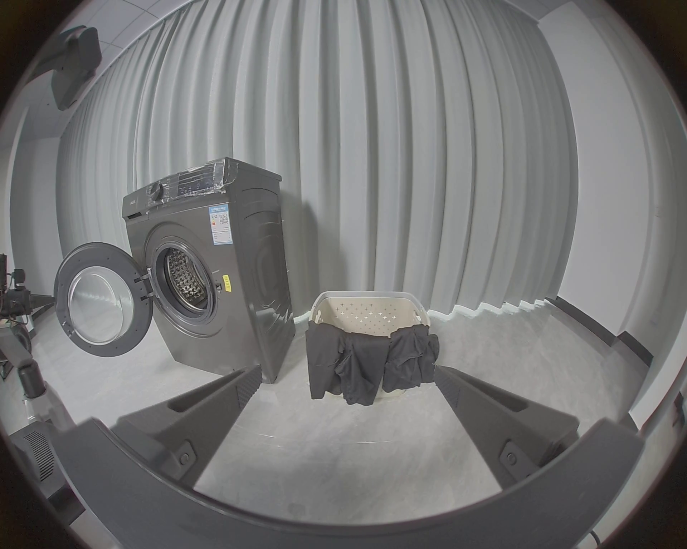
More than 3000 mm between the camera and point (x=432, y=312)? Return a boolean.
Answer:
false
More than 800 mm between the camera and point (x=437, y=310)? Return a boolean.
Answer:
true
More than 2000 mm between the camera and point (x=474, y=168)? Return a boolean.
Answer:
false
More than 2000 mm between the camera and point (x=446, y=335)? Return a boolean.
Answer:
false
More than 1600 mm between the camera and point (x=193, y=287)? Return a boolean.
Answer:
false
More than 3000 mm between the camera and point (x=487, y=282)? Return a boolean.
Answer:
false
